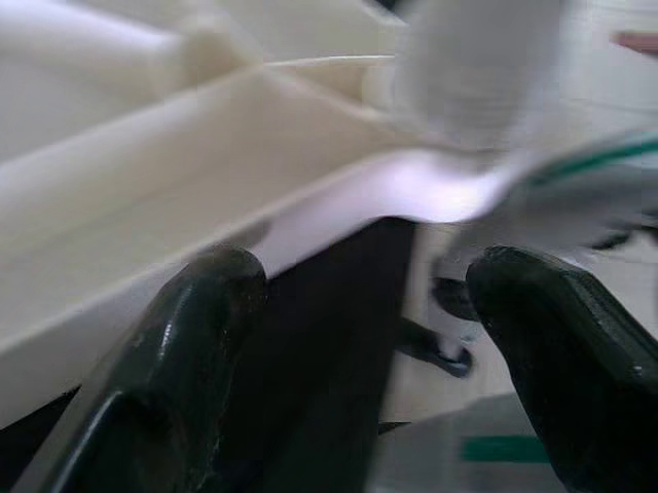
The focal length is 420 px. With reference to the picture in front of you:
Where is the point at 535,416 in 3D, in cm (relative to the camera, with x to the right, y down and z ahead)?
(3.8, 3.2, 7.8)

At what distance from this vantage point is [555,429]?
72 mm

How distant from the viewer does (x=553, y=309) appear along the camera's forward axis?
0.071 m

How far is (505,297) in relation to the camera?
0.085m

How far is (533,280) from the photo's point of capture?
77 mm

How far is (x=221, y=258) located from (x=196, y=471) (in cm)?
3.9

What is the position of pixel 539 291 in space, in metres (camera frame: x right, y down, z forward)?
(0.037, 0.008, 0.075)

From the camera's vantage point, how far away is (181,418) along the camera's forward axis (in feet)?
0.205

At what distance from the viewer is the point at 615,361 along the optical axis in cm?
6.0

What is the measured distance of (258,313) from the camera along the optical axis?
9.8 centimetres

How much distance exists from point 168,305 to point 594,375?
6.6 cm

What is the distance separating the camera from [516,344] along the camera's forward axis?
83 millimetres

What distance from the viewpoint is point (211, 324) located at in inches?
2.79

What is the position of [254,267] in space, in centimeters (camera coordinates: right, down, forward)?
(-1.7, 0.5, 9.2)

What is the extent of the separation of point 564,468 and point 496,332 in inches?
1.15
